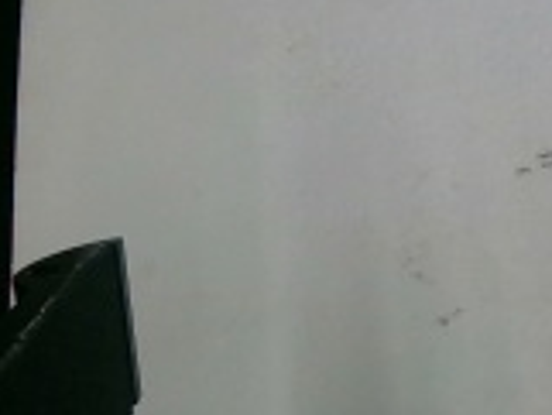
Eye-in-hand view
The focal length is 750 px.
> So how far away from us is point column 238, row 125 in this picture in centimeters? Answer in a sentence.
The camera is 24 centimetres from point column 238, row 125.
> Estimate the camera's range to point column 317, row 169. [centimeters] Tell me briefly.
Estimated at 23 centimetres.
> Measure point column 193, row 204 to point column 128, row 125, straight line. [centimeters] Tell me briefly.
Estimated: 4 centimetres.
